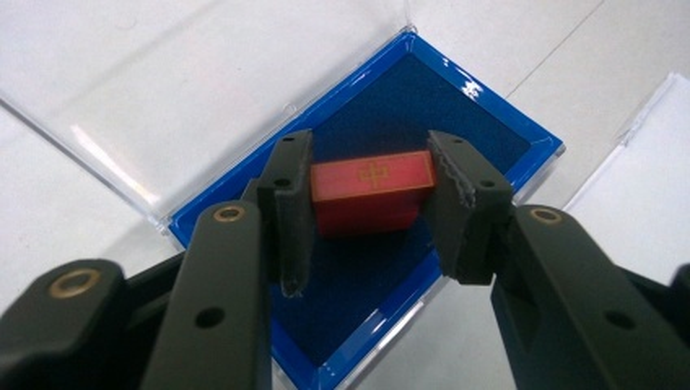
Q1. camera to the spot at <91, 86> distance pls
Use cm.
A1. It's roughly 17.2 cm from the lens.

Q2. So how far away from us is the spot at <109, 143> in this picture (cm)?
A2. 16.1 cm, roughly.

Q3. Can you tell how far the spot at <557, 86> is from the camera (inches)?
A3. Its depth is about 6.6 in.

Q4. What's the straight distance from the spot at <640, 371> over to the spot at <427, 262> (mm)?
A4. Looks like 79 mm.

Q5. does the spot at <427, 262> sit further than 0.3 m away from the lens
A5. No.

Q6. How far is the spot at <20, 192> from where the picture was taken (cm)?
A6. Estimated at 15.3 cm.

